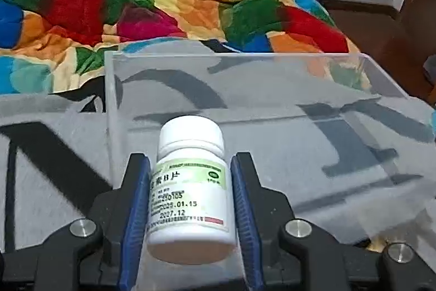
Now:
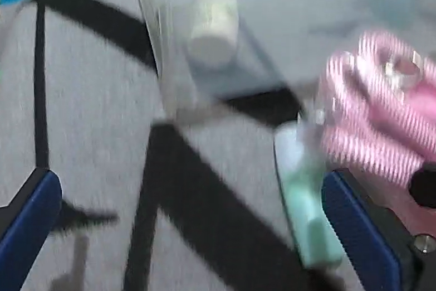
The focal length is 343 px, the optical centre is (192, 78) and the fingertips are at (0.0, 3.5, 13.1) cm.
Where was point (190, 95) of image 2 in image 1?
[150, 282]
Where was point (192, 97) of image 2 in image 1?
[152, 285]
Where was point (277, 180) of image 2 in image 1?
out of view
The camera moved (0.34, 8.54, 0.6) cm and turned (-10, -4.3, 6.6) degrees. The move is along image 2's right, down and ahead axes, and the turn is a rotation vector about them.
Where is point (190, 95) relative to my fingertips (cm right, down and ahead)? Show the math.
Match in image 1: (150, 282)
Lens distortion: too large to triangulate
Depth ≈ 18.6 cm
Right of the camera = (x − centre x) × depth ÷ focal length = (190 − 192) × 18.6 ÷ 343 = -0.1 cm
Down from the camera = (y − centre y) × depth ÷ focal length = (95 − 78) × 18.6 ÷ 343 = 0.9 cm
From the fingertips = (right, down, depth) − fingertips = (-0.1, 0.9, 18.6) − (0.0, 3.5, 13.1) = (-0.1, -2.6, 5.5) cm
Would closing now pinch that exact spot? no
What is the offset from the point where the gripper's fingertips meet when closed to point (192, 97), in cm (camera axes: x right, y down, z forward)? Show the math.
Match in image 1: (152, 285)
Lens distortion: too large to triangulate
Depth ≈ 18.9 cm
Right of the camera = (x − centre x) × depth ÷ focal length = (192 − 192) × 18.9 ÷ 343 = 0.0 cm
Down from the camera = (y − centre y) × depth ÷ focal length = (97 − 78) × 18.9 ÷ 343 = 1.0 cm
From the fingertips = (right, down, depth) − fingertips = (0.0, 1.0, 18.9) − (0.0, 3.5, 13.1) = (0.0, -2.5, 5.8) cm
Would closing now pinch that exact spot? no
